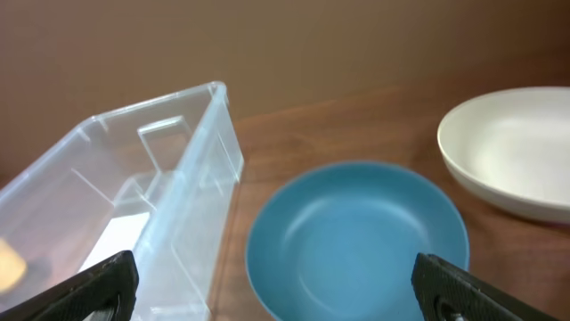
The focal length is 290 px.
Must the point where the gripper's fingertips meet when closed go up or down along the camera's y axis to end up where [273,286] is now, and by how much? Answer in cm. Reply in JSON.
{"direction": "down", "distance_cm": 8.6}

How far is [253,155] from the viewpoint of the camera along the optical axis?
0.51m

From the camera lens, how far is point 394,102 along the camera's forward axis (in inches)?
20.33

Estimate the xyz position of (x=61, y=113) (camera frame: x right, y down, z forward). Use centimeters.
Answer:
(-51.6, -10.7, 66.7)

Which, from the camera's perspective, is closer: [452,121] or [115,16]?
[452,121]

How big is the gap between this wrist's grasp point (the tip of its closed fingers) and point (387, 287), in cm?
21.3

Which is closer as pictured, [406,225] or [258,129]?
[406,225]

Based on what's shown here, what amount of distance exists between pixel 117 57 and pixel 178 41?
13.7 cm

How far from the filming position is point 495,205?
0.28 meters

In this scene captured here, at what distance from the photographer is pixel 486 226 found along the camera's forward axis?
28.5 cm

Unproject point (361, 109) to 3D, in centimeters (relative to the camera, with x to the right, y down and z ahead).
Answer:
(14.4, -9.2, 52.8)

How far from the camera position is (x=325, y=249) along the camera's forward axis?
0.32m

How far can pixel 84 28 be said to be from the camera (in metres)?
0.54

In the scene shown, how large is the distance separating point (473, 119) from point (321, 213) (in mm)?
231

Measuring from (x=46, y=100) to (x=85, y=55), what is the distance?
173 mm

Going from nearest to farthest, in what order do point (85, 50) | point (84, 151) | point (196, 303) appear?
point (196, 303) < point (84, 151) < point (85, 50)

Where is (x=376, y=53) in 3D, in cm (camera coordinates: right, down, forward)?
(17.4, -19.8, 53.5)

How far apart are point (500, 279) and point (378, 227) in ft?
0.36

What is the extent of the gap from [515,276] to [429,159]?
0.17 metres

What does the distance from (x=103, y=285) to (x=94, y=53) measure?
0.64 m

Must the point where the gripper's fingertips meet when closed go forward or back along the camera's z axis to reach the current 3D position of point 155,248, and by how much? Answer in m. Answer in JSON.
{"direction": "forward", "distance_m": 0.114}

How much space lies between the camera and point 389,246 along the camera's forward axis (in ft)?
0.97

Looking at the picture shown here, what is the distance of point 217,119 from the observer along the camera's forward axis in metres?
0.38

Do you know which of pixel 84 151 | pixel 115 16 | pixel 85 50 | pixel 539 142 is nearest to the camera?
pixel 539 142

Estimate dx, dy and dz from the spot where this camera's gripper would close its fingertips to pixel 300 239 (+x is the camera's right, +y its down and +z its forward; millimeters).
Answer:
(21, 57, 240)

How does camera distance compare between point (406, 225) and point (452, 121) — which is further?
point (452, 121)

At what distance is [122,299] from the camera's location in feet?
0.28
